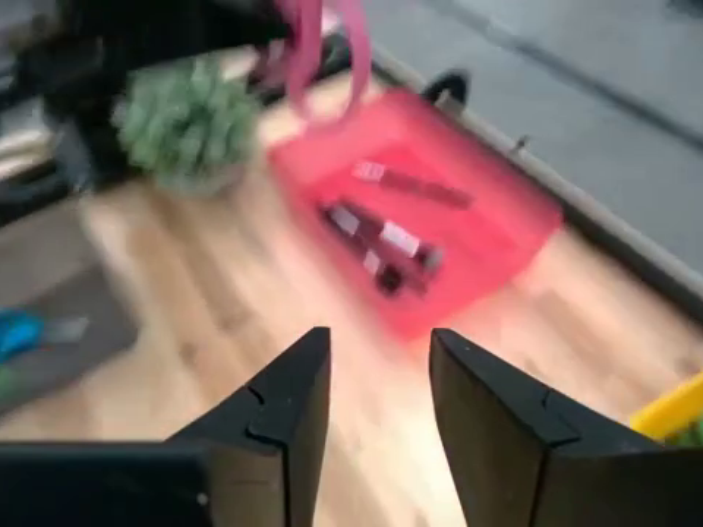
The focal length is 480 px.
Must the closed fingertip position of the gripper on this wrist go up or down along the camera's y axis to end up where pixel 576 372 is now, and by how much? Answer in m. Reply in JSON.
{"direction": "down", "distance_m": 0.076}

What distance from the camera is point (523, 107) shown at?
200.6 centimetres

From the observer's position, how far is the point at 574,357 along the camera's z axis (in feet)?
1.400

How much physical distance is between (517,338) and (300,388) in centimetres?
40.3

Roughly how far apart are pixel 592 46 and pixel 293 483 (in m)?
2.670

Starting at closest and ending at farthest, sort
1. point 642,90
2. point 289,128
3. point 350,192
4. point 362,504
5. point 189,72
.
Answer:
point 362,504 → point 189,72 → point 350,192 → point 289,128 → point 642,90

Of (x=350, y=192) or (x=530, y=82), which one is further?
(x=530, y=82)

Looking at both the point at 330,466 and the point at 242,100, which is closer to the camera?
the point at 330,466

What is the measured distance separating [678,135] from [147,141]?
2.021 metres

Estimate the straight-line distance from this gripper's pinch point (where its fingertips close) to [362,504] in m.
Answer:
0.306

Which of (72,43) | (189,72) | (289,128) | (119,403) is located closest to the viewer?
(72,43)

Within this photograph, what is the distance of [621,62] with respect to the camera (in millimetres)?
2149

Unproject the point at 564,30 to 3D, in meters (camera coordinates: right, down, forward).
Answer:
(1.035, -1.136, 2.346)

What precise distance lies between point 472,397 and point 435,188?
0.493 metres

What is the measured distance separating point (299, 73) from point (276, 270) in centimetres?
34.3

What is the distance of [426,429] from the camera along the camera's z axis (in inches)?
15.65

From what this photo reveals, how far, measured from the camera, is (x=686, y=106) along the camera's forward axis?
76.18 inches

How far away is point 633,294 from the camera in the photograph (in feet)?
1.509

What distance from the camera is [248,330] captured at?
18.21 inches

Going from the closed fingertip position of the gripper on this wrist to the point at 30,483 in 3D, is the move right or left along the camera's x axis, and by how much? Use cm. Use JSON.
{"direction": "left", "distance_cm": 3.2}

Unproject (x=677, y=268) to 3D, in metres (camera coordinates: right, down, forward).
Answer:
(0.310, 0.005, 0.461)

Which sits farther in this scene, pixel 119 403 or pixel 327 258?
pixel 327 258

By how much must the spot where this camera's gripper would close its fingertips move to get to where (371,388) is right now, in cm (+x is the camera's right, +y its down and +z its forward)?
(1.0, 9.1, 31.2)

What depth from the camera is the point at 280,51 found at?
0.576ft

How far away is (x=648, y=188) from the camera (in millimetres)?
1680

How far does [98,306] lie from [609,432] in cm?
51.4

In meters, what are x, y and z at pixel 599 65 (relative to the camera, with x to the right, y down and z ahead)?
(1.103, -0.883, 2.149)
